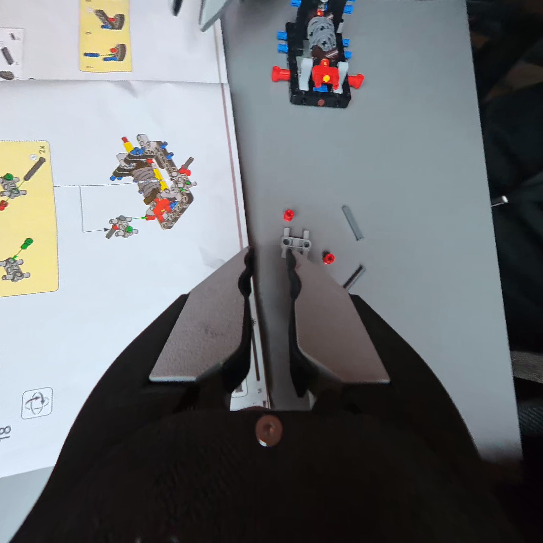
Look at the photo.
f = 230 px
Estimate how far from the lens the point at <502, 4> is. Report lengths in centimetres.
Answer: 30.2
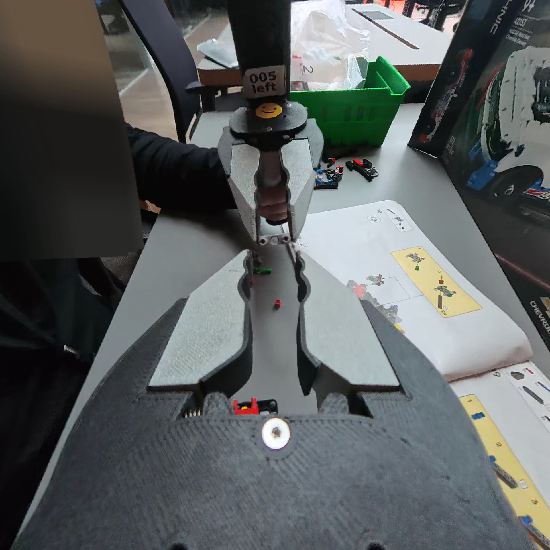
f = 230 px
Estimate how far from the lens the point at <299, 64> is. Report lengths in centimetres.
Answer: 45.1
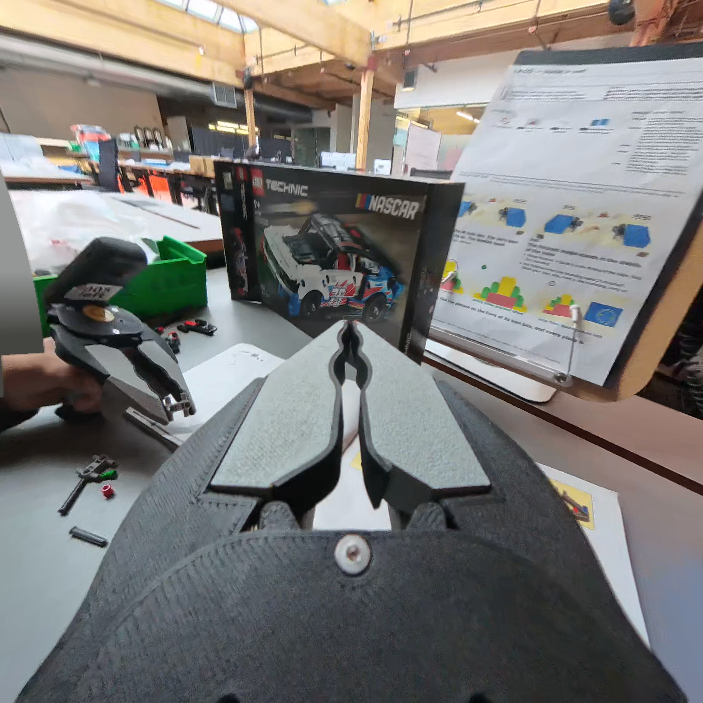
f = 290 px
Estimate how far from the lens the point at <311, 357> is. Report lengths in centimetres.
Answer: 10.6
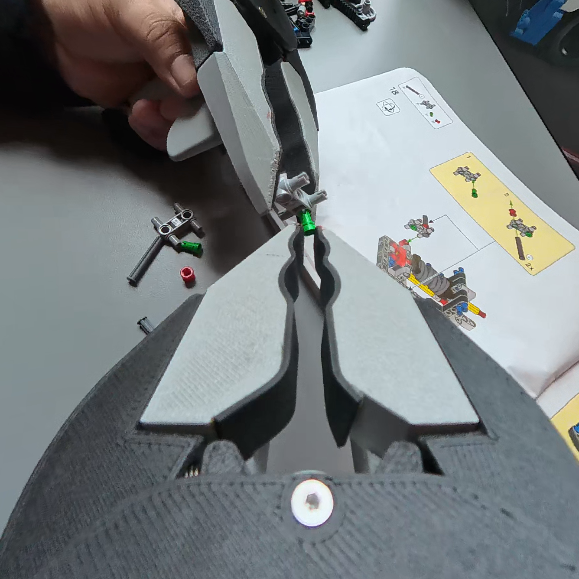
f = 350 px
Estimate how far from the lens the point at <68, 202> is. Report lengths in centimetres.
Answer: 22.3
